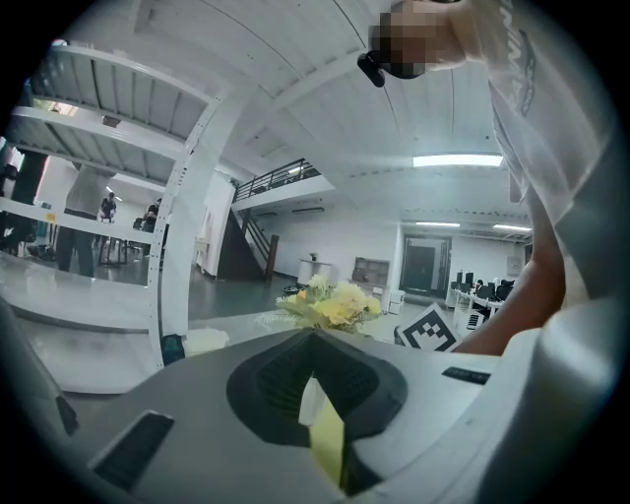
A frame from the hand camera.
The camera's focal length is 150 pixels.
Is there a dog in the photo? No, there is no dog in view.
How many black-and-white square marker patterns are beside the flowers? There is one black-and-white marker pattern beside the flowers.
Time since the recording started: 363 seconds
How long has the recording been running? 363 seconds
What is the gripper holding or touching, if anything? Nothing that can be clearly seen.
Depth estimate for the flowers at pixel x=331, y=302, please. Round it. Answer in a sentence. From the lens, the flowers at pixel x=331, y=302 are about 27 cm away.
